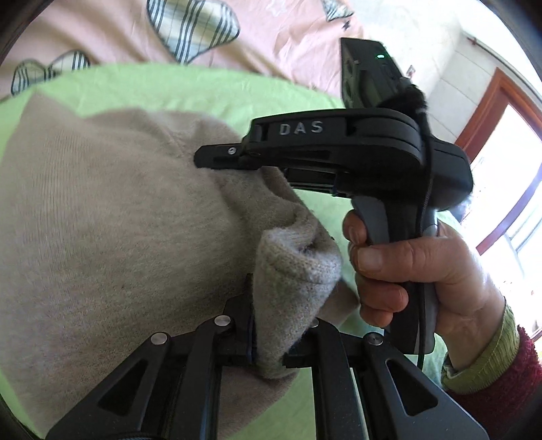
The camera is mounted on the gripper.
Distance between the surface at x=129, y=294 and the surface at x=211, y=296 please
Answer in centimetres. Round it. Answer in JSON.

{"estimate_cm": 5}

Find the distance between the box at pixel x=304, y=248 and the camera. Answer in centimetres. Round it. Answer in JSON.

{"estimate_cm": null}

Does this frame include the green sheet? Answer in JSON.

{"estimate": true}

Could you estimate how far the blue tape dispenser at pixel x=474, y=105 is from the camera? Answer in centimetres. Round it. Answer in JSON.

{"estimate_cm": null}

